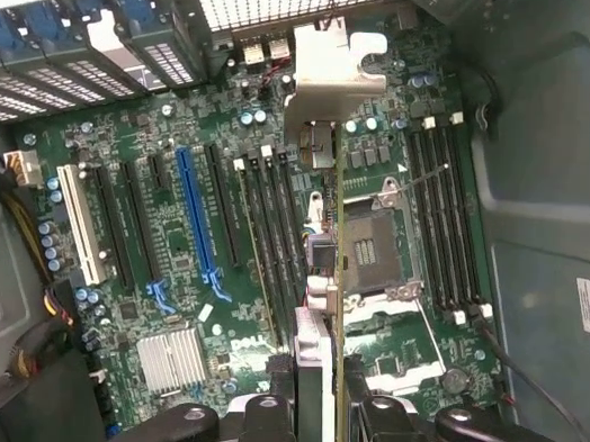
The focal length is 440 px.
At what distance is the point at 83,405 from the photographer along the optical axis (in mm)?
291

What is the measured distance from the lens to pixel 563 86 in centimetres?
22.2

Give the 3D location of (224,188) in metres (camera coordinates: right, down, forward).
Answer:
(-0.050, -0.023, 0.315)

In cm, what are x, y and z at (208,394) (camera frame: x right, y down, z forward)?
(-6.6, 13.3, 33.3)

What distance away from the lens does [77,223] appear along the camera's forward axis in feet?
1.01

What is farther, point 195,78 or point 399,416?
point 195,78

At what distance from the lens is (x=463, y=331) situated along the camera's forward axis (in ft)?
1.12

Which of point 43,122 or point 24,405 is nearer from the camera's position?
point 24,405

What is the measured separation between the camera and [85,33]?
20.8cm

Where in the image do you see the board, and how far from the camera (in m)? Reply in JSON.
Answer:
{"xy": [134, 306], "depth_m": 0.325}

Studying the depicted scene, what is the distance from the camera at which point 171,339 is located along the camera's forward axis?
32.1 cm

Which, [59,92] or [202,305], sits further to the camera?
[202,305]

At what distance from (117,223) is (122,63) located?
0.401 ft

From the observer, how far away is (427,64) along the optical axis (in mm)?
325

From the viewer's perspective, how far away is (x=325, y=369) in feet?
0.43

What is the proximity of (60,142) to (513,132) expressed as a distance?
12.07 inches

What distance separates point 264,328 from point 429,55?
235 millimetres

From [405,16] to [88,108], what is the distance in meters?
0.23
